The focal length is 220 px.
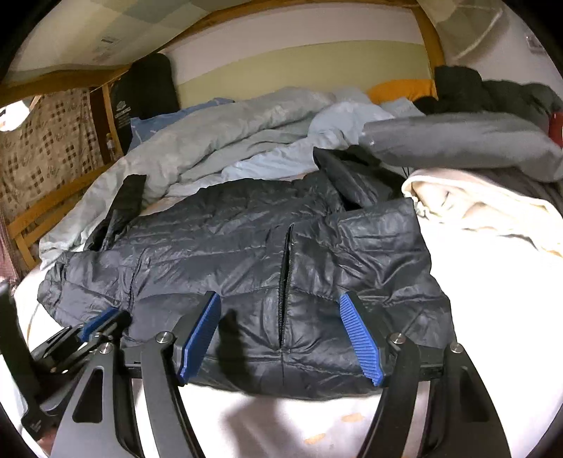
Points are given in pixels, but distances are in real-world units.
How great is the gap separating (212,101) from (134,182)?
1.921ft

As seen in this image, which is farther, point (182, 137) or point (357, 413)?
point (182, 137)

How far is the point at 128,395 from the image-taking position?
1.98 inches

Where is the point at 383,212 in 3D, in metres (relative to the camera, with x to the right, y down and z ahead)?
(0.078, -0.020, 0.155)

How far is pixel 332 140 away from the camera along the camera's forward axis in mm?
552

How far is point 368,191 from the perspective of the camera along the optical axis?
208mm

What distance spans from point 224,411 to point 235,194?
0.366m

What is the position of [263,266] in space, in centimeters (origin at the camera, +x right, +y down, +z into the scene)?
(-1.3, 1.9, 14.5)

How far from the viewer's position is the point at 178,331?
76 mm

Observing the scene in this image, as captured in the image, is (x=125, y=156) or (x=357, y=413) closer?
(x=357, y=413)

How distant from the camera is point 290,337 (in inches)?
4.29

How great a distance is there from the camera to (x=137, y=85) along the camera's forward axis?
2.736 ft

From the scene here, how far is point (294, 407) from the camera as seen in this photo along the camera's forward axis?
104 millimetres

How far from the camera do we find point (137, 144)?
3.126ft

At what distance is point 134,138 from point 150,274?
4.085 ft

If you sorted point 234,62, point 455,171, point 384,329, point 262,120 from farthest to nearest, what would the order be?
1. point 234,62
2. point 262,120
3. point 455,171
4. point 384,329

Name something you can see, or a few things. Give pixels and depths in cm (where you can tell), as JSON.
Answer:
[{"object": "cream garment", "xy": [468, 208], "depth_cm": 20.3}, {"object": "white sheet", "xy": [493, 299]}, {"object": "crumpled grey-blue duvet", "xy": [229, 141], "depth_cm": 67.8}, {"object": "dark quilted puffer jacket", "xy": [211, 247], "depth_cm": 20.0}]

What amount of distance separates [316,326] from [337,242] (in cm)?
7.1
